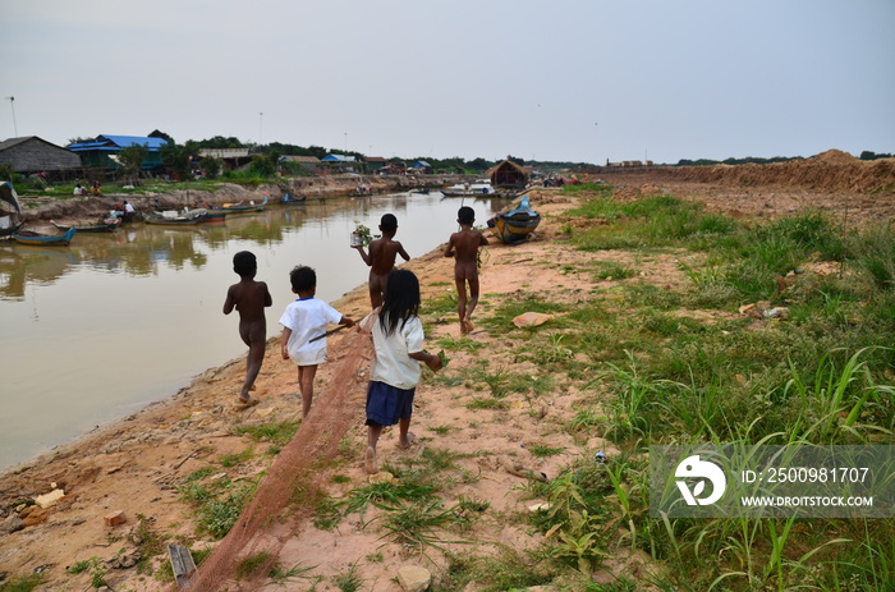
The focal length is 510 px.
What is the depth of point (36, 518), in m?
3.495
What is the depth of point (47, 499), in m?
3.760
